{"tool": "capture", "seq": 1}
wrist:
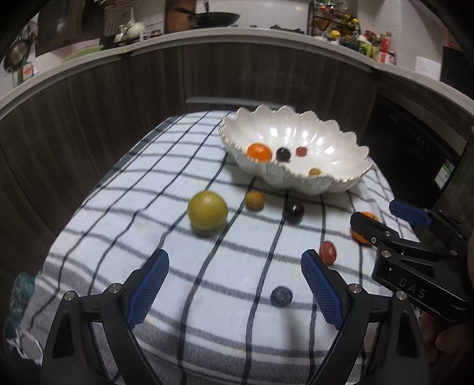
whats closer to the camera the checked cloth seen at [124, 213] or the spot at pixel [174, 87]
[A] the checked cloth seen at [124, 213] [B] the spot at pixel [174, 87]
A
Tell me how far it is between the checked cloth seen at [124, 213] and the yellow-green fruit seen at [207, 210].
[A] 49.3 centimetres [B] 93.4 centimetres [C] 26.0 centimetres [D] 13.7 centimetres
D
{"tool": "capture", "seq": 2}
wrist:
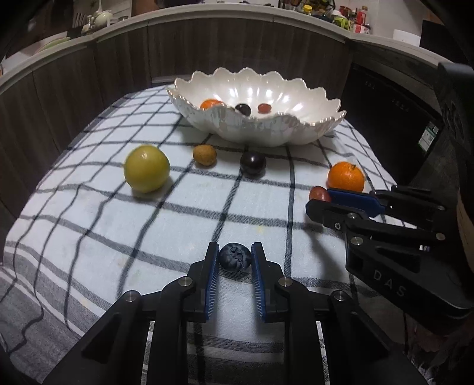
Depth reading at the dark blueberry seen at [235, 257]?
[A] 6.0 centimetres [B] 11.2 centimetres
B
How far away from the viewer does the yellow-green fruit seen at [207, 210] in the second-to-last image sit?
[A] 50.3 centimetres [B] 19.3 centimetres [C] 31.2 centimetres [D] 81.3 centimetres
B
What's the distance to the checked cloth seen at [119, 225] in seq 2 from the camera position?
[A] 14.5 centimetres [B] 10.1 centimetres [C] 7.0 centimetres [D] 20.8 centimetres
A
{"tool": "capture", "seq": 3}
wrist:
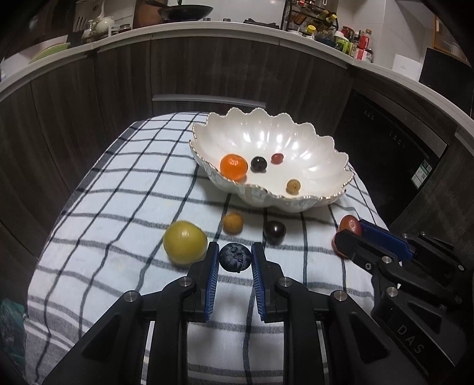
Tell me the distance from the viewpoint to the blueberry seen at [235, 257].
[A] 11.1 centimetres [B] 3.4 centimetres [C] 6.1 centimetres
A
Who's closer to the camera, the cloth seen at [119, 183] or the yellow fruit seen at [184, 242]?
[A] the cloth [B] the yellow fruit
B
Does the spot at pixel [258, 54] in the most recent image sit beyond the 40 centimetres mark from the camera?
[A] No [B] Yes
B
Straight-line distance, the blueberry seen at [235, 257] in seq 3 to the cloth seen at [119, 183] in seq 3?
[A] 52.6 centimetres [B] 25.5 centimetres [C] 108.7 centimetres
B
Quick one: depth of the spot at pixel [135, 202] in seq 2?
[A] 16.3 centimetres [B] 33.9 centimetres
A
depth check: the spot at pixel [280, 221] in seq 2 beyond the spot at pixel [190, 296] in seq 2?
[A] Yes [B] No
A
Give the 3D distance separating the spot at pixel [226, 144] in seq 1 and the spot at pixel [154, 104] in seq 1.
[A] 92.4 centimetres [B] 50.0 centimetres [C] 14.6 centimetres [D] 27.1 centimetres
A
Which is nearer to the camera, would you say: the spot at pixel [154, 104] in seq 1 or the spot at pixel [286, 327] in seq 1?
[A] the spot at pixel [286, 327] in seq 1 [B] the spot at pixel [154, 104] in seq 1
A
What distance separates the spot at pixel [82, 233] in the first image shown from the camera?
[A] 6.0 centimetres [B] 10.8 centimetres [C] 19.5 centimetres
C
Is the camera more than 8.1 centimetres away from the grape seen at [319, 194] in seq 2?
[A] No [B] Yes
B
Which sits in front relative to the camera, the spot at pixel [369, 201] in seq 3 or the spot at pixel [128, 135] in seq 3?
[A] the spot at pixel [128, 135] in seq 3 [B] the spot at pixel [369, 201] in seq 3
B
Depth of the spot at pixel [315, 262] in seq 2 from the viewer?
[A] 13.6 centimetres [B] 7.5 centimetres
A
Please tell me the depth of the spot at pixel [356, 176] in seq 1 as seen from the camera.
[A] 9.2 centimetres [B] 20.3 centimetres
B
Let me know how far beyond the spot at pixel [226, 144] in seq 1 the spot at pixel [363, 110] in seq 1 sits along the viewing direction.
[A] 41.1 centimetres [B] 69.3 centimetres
A
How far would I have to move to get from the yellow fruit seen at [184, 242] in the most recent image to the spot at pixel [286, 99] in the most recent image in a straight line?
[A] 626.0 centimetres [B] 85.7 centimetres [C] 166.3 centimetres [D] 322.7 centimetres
B
